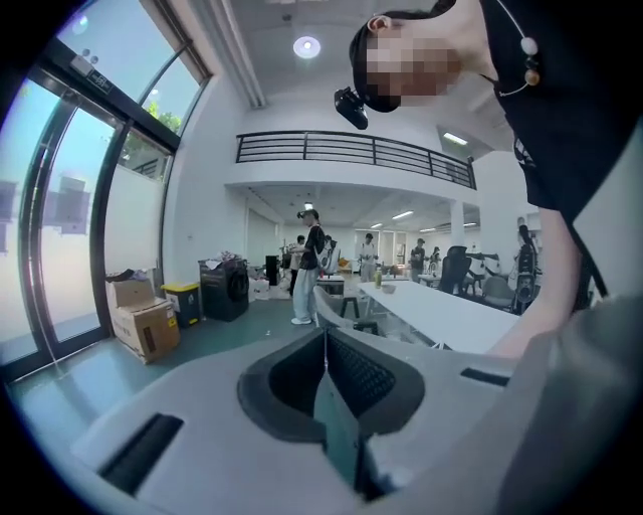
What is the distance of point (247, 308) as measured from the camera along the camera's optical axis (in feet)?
7.45

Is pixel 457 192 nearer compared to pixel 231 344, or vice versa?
pixel 231 344

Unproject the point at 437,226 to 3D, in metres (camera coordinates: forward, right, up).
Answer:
(5.033, 4.428, 1.104)

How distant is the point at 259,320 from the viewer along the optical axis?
1970 millimetres

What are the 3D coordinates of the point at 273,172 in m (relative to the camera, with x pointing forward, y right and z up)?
(2.607, -0.944, 1.577)

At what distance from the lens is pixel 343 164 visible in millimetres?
2610

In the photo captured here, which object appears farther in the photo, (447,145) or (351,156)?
(447,145)

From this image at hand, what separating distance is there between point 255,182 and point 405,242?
5.53 m

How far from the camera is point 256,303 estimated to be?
8.502 feet

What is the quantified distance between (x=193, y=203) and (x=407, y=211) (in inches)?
203.10

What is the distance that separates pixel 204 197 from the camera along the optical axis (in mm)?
2081

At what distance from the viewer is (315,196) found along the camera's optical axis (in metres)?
3.88

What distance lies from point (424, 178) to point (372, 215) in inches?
101.53

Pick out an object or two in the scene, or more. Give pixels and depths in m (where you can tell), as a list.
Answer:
- brown cardboard box (143, 320)
- dark mezzanine railing (351, 148): 2.763 m

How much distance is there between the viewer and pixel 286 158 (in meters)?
2.75

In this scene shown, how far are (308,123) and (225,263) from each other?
131.01 inches

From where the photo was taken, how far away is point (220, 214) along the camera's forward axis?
2.58 m

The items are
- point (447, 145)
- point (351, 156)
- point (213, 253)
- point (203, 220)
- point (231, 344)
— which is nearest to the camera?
point (231, 344)
